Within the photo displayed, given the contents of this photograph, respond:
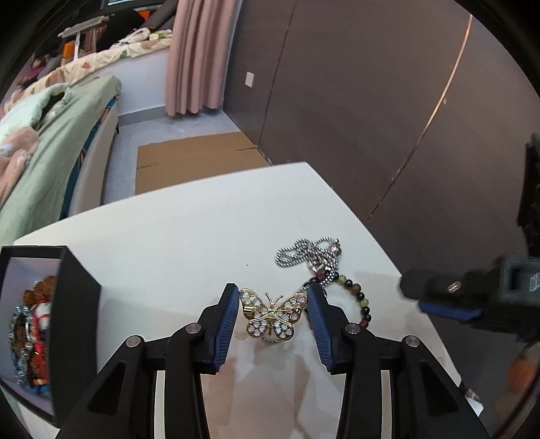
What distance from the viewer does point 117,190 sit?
73.6cm

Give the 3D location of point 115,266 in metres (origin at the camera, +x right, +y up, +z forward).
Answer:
(-0.133, -0.027, 0.140)

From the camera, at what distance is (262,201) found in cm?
21.8

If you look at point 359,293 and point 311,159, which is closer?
point 359,293

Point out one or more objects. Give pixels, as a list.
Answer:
- bracelet (360, 299)

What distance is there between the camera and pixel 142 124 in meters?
1.136

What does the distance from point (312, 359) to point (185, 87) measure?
1516mm

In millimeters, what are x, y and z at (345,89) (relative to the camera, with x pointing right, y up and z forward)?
(233, 462, 514)

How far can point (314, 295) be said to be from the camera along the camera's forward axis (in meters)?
0.108

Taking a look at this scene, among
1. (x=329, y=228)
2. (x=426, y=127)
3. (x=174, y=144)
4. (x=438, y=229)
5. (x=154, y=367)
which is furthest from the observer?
(x=174, y=144)

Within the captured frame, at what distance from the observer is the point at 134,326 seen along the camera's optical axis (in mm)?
118

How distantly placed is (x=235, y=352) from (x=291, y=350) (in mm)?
40

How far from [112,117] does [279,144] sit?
985 millimetres

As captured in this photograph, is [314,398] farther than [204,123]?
No

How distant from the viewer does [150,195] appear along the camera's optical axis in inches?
7.63

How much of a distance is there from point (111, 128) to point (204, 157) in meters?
0.616

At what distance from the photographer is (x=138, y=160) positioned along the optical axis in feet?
2.904

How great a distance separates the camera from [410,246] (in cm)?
48.9
